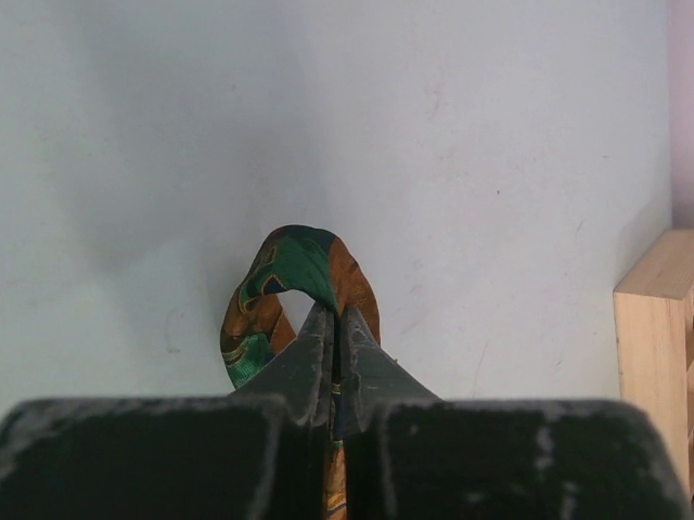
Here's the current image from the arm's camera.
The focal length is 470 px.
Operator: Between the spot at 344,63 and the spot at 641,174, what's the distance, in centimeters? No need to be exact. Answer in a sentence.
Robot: A straight line from the spot at 344,63 to the spot at 641,174 would be 37cm long.
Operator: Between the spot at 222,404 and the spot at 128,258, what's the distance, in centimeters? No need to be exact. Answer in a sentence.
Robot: A straight line from the spot at 222,404 to the spot at 128,258 would be 13cm long.
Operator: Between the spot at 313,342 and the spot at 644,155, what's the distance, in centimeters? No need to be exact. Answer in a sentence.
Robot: A straight line from the spot at 313,342 to the spot at 644,155 would be 46cm long.
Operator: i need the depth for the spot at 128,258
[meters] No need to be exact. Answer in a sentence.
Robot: Along the camera's viewing axis, the spot at 128,258 is 0.15m out.
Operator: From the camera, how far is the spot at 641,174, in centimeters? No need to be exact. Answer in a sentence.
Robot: Along the camera's viewing axis, the spot at 641,174 is 44cm out.
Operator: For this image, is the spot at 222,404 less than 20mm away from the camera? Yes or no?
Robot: No
